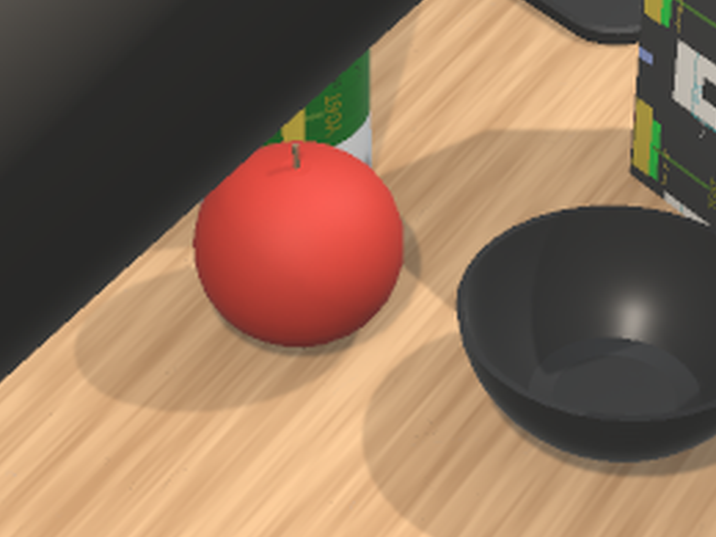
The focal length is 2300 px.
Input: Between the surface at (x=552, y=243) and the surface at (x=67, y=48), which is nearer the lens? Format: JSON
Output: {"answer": "surface at (x=67, y=48)"}
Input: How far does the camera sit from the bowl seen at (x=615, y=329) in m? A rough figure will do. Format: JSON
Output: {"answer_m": 0.89}
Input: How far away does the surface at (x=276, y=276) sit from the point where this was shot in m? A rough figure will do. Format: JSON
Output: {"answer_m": 0.85}
